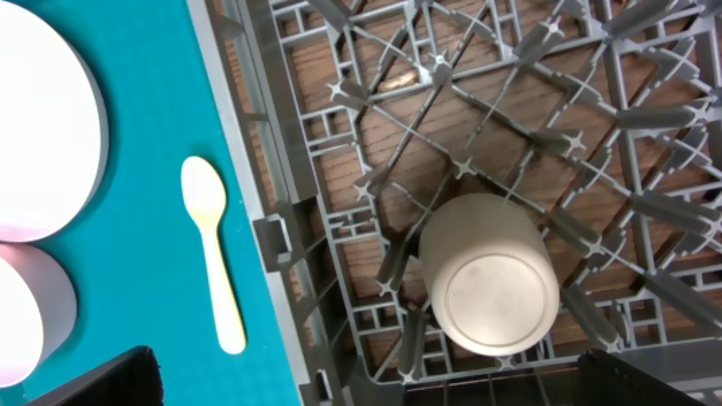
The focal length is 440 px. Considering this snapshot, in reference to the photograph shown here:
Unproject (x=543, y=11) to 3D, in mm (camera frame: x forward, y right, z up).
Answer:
(271, 114, 119)

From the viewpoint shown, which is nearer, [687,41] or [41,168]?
[687,41]

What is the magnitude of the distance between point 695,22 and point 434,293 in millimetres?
224

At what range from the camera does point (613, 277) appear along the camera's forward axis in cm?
29.0

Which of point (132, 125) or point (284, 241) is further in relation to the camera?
point (132, 125)

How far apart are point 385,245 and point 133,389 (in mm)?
234

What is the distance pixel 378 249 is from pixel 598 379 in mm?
236

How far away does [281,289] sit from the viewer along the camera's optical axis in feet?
0.768

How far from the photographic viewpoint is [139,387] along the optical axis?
8.6cm

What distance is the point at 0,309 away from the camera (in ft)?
1.266

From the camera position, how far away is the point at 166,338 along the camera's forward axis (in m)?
0.370

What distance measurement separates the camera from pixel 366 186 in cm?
23.6

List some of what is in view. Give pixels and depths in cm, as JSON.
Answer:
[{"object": "cup", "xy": [490, 274], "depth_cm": 19.2}]

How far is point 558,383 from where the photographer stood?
0.915ft

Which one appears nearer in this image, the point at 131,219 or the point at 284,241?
the point at 284,241

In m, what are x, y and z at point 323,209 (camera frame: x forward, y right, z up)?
(0.309, -0.026, -0.004)

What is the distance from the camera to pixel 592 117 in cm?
27.9

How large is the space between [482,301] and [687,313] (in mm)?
127
